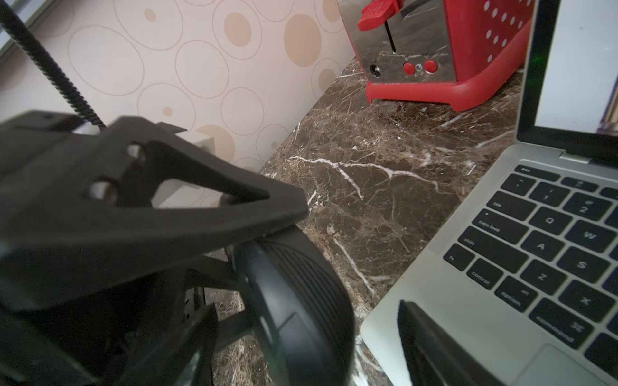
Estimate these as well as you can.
distance from fingertips to the black mouse located at (301, 277): 3 centimeters
